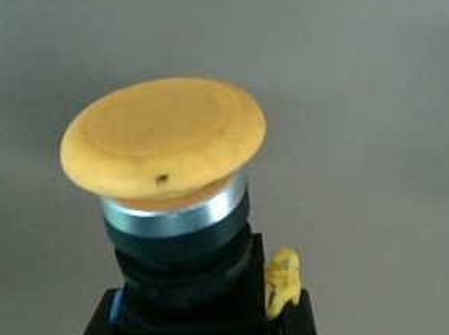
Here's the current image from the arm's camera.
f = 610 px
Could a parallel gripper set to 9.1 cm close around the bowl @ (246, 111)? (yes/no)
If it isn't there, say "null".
null
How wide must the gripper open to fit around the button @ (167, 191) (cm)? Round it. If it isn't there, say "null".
4 cm
